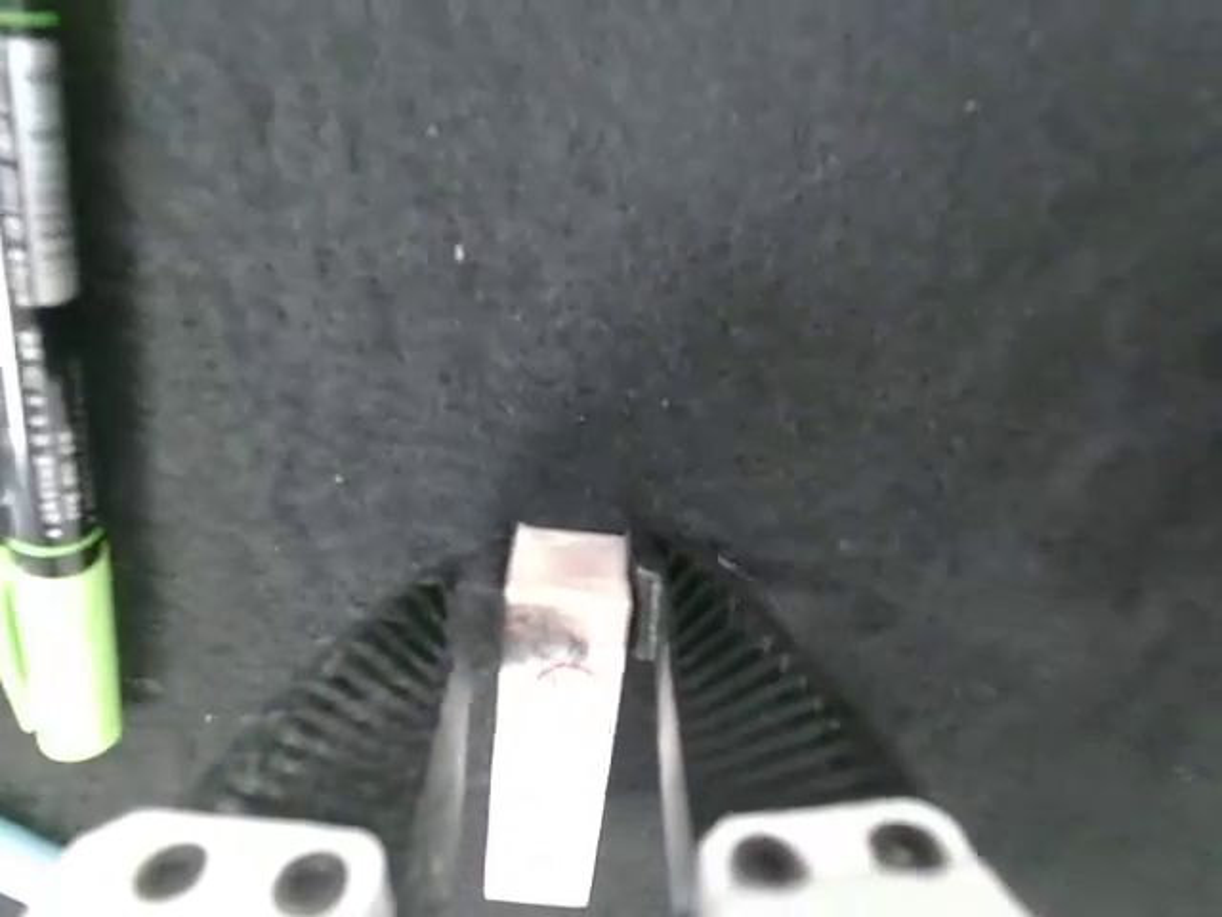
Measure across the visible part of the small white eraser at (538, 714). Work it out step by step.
Actual span ~ 1.7 cm
Endpoints: (494, 711), (618, 721)
Apparent span = sqrt((618 - 494)**2 + (721 - 711)**2) = 124 px
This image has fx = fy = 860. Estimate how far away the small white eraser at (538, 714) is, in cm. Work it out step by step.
Distance from the camera = focal length * actual span / apparent span = 860 * 1.7 / 124 = 11.8 cm
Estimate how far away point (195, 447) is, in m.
0.115
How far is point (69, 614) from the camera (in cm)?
12.2
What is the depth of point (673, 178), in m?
0.091
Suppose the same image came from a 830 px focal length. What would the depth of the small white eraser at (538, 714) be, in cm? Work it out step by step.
Distance from the camera = focal length * actual span / apparent span = 830 * 1.7 / 124 = 11.4 cm
